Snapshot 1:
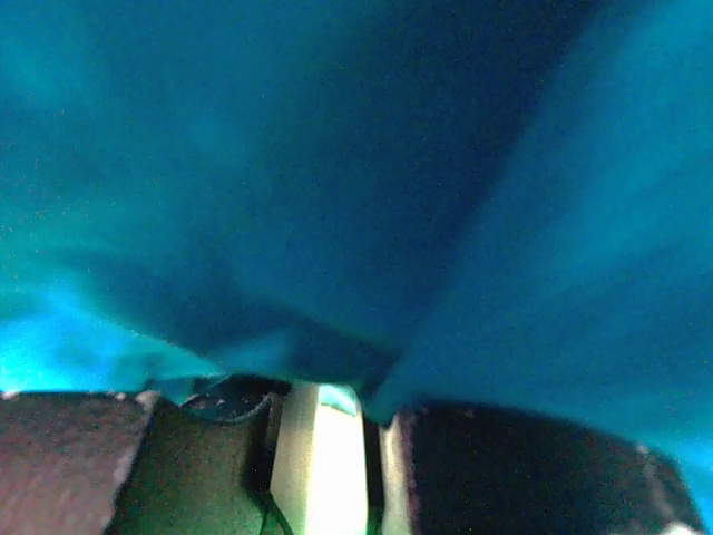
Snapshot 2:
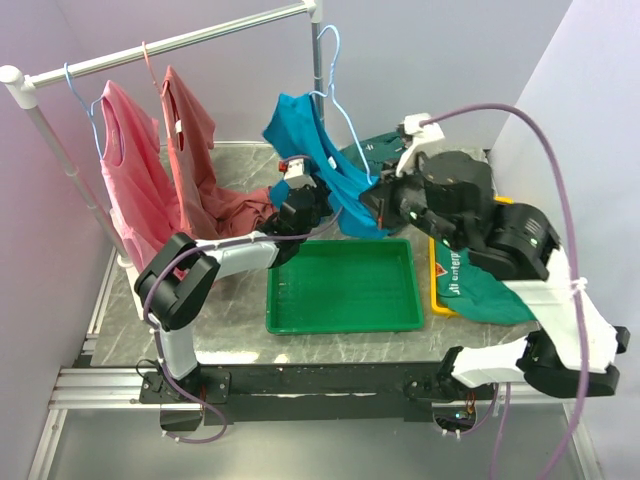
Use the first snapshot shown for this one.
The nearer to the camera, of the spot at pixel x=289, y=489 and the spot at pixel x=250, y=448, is the spot at pixel x=250, y=448.
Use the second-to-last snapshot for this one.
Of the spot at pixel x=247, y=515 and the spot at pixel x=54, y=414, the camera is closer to the spot at pixel x=54, y=414.
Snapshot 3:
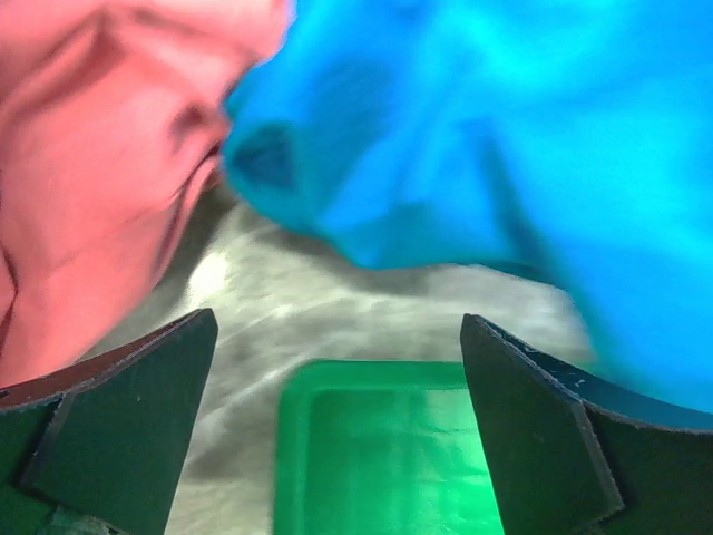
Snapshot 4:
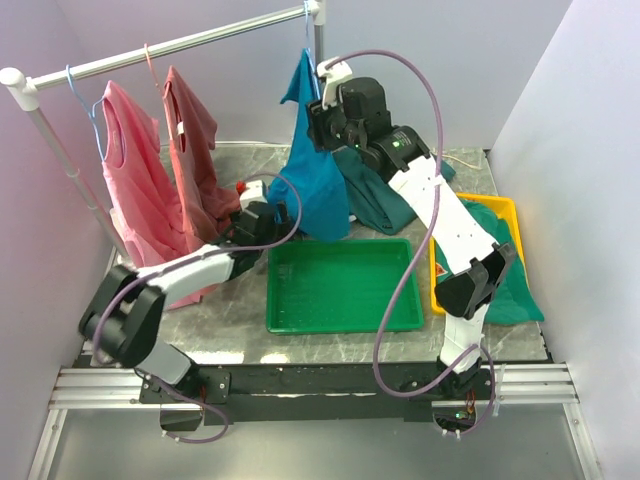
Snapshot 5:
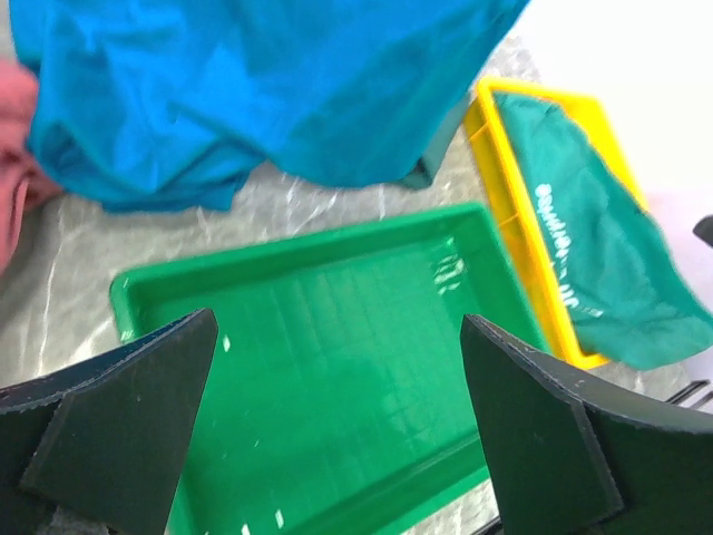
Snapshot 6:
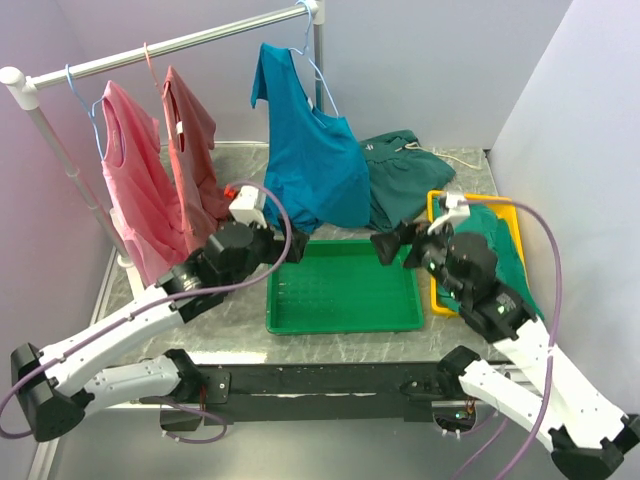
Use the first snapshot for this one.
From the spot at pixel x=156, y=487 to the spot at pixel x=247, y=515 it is 34 millimeters.
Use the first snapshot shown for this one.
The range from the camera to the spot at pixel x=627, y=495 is 29 millimeters.
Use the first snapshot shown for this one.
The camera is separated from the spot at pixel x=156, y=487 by 42 millimeters.
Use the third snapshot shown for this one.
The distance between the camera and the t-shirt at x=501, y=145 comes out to 153 millimeters.
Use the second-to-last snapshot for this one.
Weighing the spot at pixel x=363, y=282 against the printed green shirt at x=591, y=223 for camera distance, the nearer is the spot at pixel x=363, y=282.
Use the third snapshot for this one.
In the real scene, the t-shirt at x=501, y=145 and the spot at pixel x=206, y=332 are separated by 119 millimeters, point to point.
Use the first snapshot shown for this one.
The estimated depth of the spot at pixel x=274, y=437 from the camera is 80 millimeters.
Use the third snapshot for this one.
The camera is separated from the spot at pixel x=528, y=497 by 93 millimeters.
